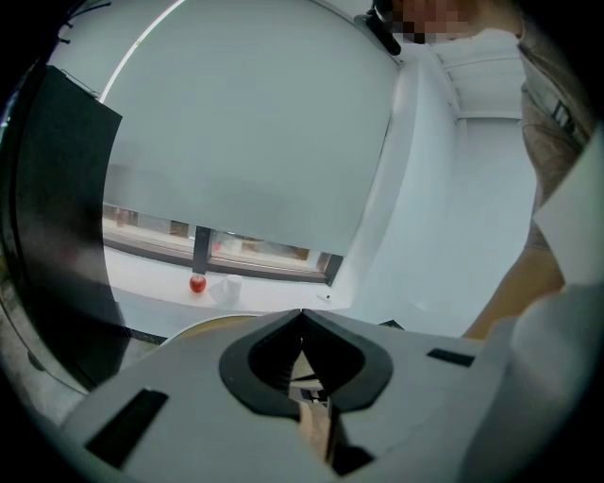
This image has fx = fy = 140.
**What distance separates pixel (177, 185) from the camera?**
roughly 49.1 centimetres

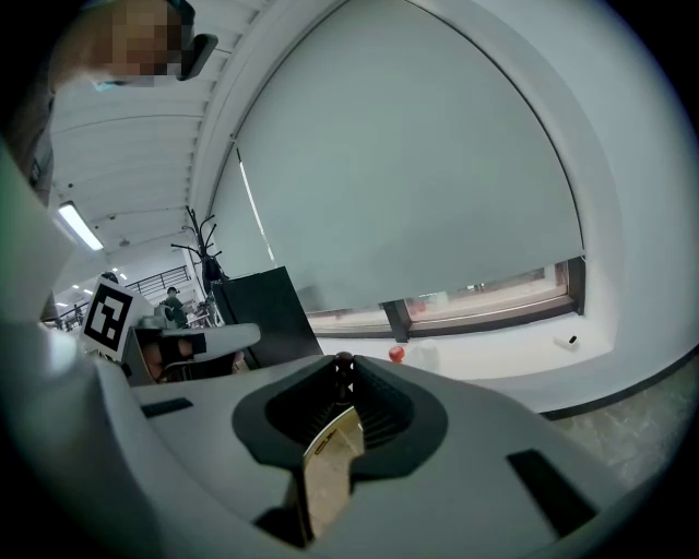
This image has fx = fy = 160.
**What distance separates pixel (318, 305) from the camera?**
roughly 114.1 centimetres

